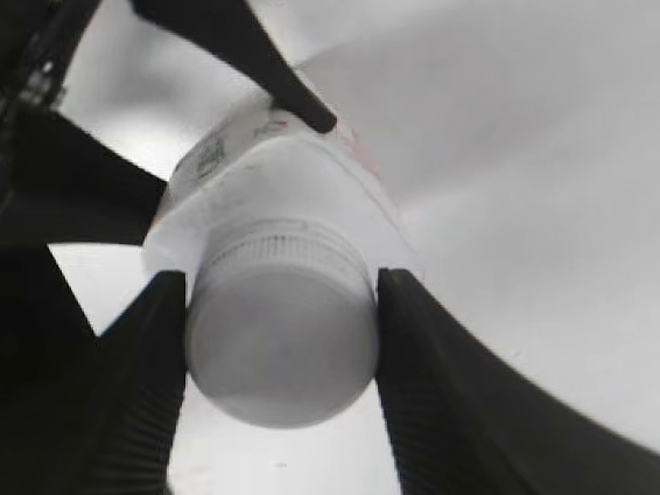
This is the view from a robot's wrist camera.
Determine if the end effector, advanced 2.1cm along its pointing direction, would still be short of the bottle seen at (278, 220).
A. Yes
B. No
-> B
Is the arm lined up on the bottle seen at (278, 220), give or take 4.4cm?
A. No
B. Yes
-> B
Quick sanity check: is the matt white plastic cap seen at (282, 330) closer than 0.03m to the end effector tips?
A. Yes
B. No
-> A
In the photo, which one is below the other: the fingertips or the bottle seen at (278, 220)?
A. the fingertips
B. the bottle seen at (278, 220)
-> A
